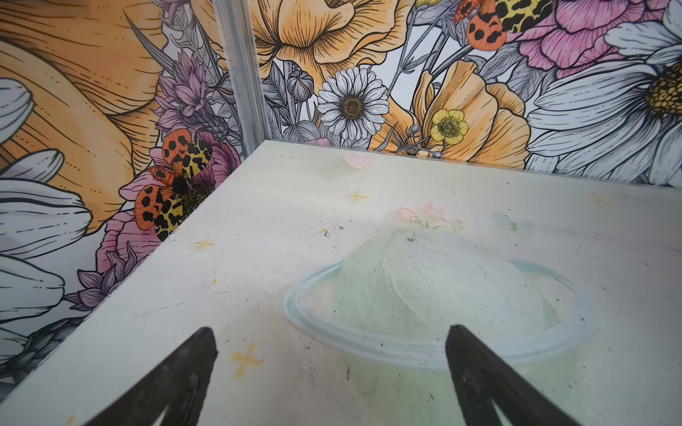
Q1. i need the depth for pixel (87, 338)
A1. 197 mm

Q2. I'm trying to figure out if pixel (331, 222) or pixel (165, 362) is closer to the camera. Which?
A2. pixel (165, 362)

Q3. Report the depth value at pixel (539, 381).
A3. 174 mm

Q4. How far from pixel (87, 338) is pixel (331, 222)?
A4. 238 mm

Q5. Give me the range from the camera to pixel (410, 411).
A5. 161 mm

